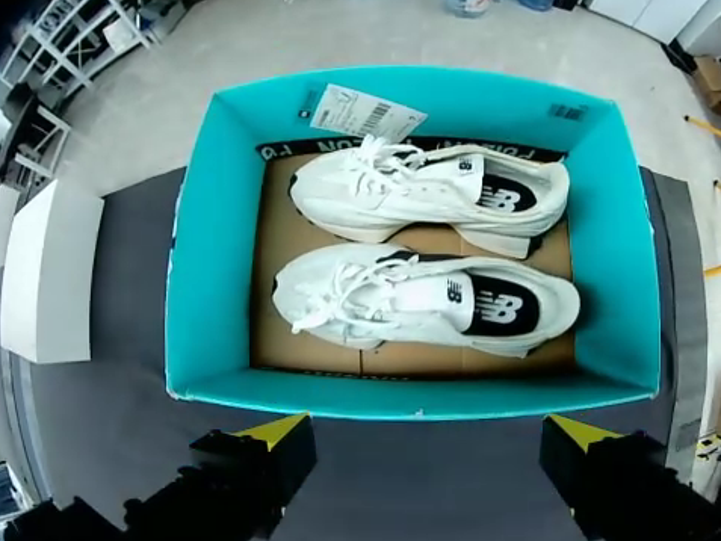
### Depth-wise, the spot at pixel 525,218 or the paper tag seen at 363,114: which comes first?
The spot at pixel 525,218.

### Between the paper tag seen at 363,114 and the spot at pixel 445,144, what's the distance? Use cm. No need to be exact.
11 centimetres.

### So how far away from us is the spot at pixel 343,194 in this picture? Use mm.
309 millimetres.

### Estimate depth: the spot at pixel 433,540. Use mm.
289 millimetres.

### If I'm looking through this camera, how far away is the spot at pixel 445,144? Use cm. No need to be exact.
35 centimetres.

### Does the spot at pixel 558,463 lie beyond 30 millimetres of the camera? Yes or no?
Yes.

